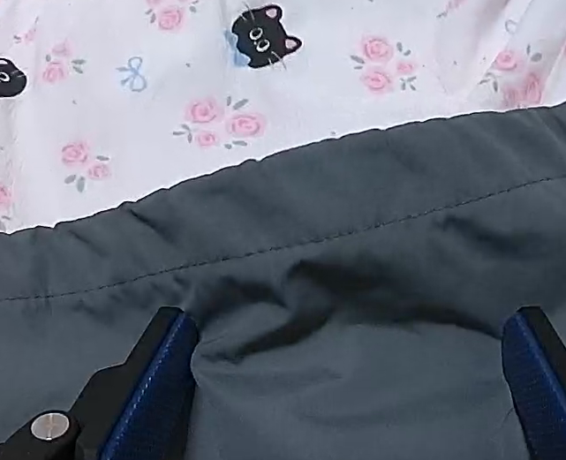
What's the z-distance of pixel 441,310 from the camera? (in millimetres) Pixel 441,310 sits about 112 mm away.
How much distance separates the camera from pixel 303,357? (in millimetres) It's 112 mm away.
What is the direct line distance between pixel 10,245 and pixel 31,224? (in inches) About 2 in, straight-line.
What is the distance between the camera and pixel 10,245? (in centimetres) Close to 12 cm.
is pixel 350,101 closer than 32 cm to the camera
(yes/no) Yes.
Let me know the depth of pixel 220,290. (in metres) Depth: 0.12 m.
